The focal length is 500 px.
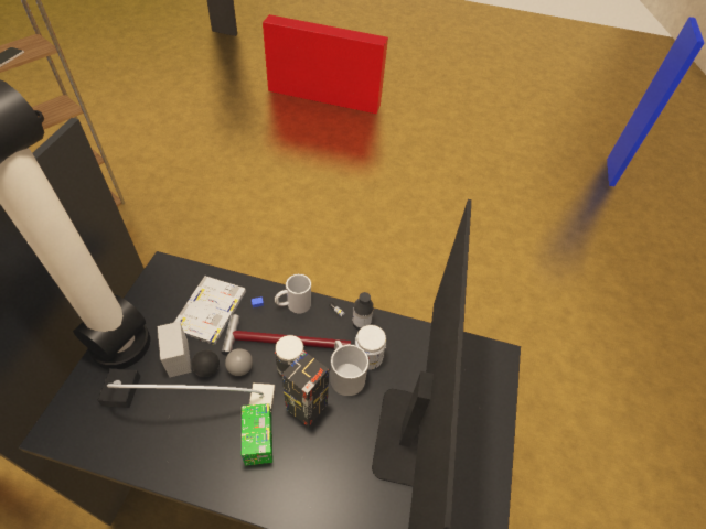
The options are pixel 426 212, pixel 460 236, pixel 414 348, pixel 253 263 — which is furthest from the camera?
pixel 426 212

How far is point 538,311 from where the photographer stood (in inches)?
99.60

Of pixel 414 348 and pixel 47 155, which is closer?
pixel 47 155

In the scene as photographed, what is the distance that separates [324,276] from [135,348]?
141.6 centimetres

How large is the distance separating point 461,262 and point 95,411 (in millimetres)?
923

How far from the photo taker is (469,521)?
107.0 centimetres

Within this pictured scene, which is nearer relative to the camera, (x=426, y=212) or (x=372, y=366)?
(x=372, y=366)

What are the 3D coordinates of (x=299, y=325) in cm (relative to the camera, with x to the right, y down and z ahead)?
(-14.6, 16.7, 135.2)

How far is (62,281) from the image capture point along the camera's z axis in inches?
39.51

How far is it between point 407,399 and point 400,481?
194mm

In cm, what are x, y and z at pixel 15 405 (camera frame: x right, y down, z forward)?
(-81.2, 33.9, 119.5)

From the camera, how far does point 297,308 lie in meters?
1.355

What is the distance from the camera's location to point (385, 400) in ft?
4.005

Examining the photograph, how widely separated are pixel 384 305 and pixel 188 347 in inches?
53.10

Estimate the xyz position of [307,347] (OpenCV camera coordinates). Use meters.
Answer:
(-0.121, 0.220, 1.311)

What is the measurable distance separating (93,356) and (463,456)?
3.047 ft

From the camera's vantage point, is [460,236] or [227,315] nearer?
[460,236]

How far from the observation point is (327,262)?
2.649 meters

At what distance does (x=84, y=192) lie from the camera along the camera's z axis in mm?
1245

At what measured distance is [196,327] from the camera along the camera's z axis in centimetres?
131.2

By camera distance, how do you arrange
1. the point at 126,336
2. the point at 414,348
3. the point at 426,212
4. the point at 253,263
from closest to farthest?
the point at 126,336 < the point at 414,348 < the point at 253,263 < the point at 426,212

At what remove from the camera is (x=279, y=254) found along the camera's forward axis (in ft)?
8.754

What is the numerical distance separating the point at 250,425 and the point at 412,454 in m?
0.373
